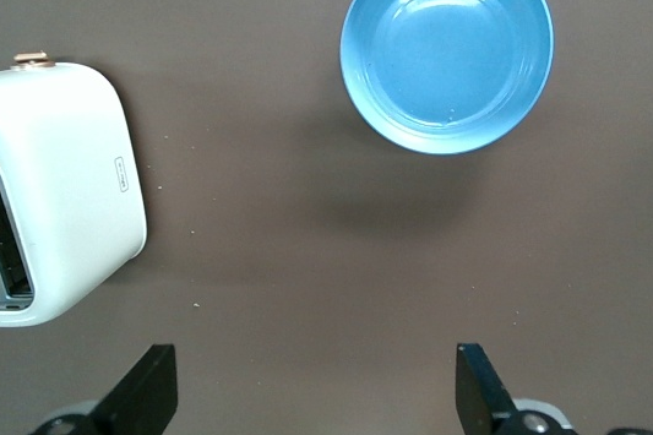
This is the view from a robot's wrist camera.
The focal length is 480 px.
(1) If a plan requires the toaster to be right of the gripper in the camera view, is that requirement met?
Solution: no
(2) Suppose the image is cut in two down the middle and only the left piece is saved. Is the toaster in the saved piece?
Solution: yes
